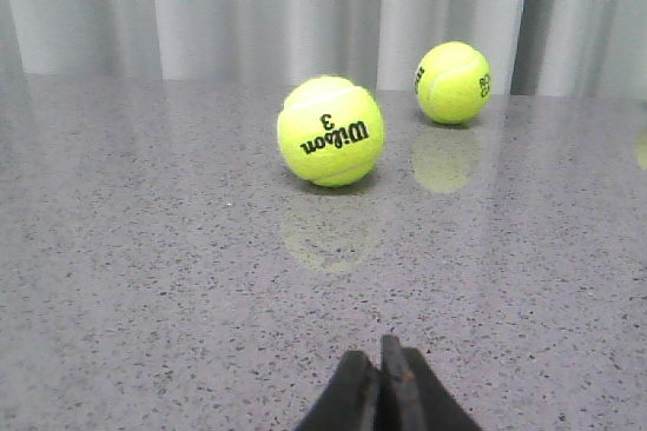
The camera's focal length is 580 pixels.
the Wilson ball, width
Maybe 6.5 centimeters.

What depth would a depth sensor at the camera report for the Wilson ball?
Looks like 33.9 centimeters.

